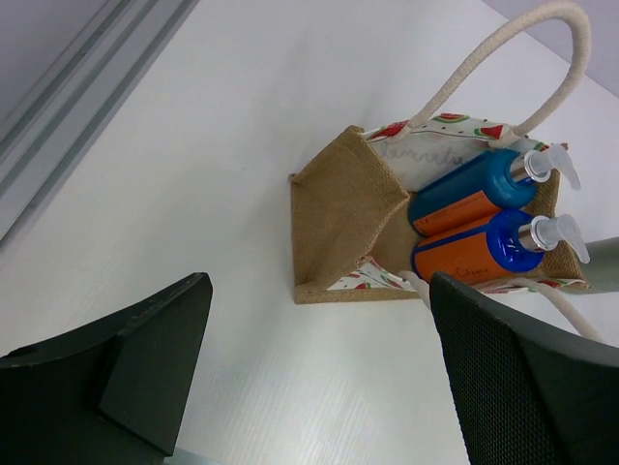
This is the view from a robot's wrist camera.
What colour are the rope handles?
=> Off-white
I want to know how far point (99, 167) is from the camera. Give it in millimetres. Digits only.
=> 364
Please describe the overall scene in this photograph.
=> An open woven bag with rope handles lies on its side on a pale surface, and two pump bottles are inside it. The bag has a light lining with a red and green pattern. Two dark gripper fingers extend into view from the lower part of the photograph.
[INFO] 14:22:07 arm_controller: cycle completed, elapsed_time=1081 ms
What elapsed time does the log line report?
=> The log line reports an elapsed time of 1081 ms.
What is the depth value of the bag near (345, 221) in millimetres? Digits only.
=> 353
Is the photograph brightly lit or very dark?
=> The photograph is brightly lit.
